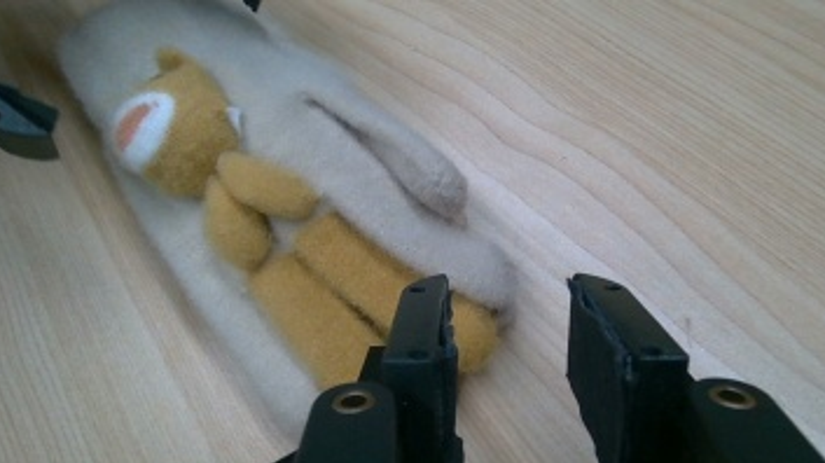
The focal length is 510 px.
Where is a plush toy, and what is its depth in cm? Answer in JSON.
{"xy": [279, 181], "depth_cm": 15.2}
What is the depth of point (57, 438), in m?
0.162
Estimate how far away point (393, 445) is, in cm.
6.0
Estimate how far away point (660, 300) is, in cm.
16.5
